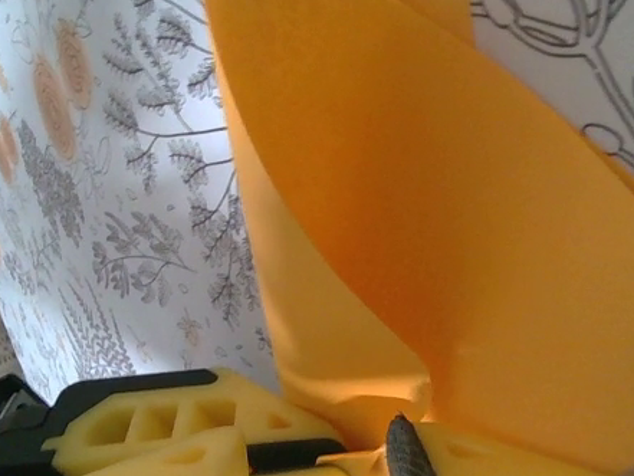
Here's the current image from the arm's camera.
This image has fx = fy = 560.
the surface at (269, 262) distance from viewpoint = 96 mm
Distance (the surface at (595, 242), the surface at (373, 210)) = 32 mm
camera range to the surface at (242, 15) = 79 mm
the surface at (150, 265) depth estimate = 192 mm
the surface at (373, 210) observed depth = 86 mm
depth to the surface at (541, 391) = 77 mm
the surface at (595, 242) vs the surface at (401, 360) closest = The surface at (595, 242)
